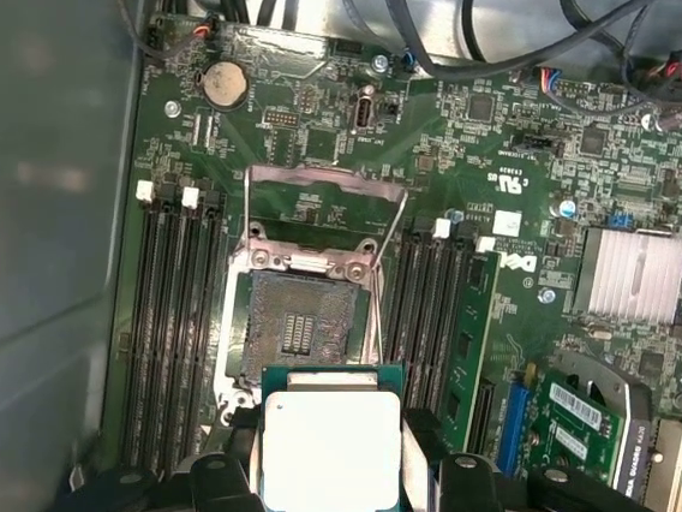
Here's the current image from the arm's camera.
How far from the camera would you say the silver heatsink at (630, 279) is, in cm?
22.8 centimetres.
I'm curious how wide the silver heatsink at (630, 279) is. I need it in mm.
48 millimetres.
